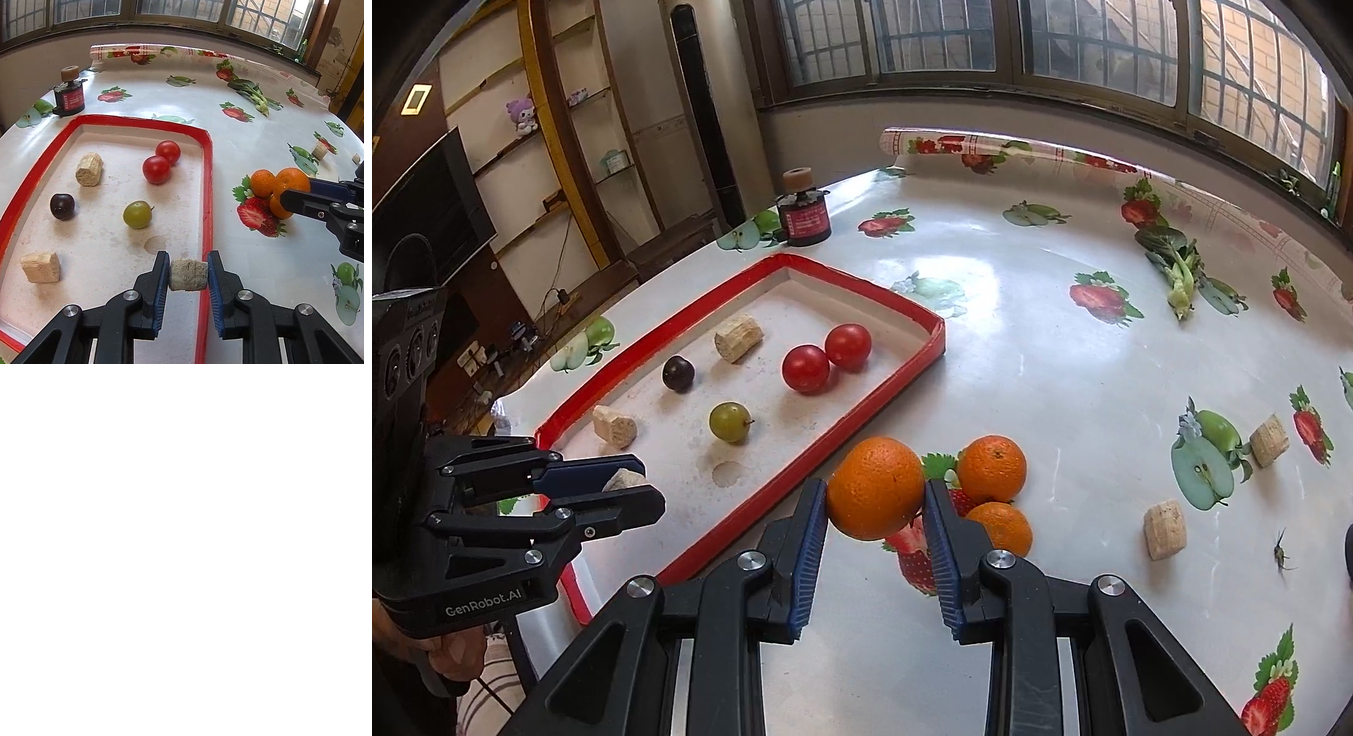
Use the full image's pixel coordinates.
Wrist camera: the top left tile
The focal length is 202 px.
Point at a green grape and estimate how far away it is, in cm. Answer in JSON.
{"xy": [137, 213], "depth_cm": 18.0}
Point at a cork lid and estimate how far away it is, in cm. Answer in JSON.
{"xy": [70, 73], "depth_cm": 24.6}
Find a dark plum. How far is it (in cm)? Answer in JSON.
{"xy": [62, 206], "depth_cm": 16.9}
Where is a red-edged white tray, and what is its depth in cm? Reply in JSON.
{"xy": [209, 186], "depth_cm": 21.0}
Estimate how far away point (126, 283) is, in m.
0.160
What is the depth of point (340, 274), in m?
0.200
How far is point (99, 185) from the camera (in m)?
0.216
